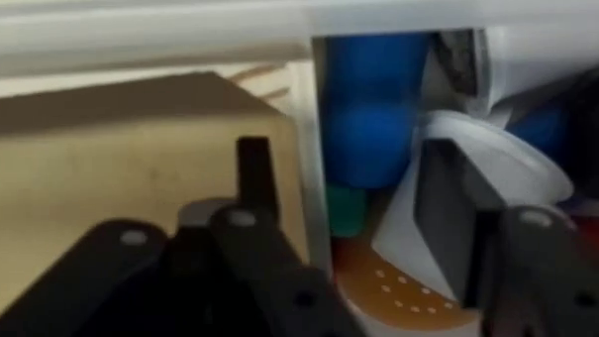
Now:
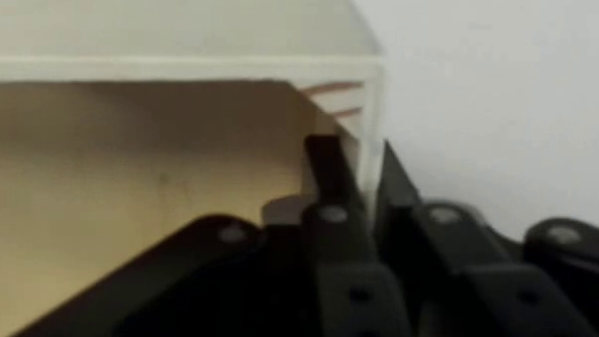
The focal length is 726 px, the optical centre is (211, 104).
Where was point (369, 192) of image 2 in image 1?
on the gripper
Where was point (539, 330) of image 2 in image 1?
on the gripper
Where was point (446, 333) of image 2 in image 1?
on the gripper
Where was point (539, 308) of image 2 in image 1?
on the gripper
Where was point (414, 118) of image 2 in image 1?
out of view
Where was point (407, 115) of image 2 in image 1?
out of view
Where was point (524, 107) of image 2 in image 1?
out of view
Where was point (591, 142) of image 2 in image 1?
out of view
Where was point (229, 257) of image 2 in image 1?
on the gripper
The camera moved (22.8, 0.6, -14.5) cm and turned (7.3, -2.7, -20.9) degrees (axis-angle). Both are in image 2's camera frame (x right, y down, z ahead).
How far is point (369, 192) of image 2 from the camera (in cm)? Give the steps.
In image 1: it moves with the camera, so can't triangulate
Depth ≈ 14.4 cm
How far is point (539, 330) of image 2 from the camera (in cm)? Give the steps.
In image 1: it moves with the camera, so can't triangulate
Depth ≈ 9.1 cm
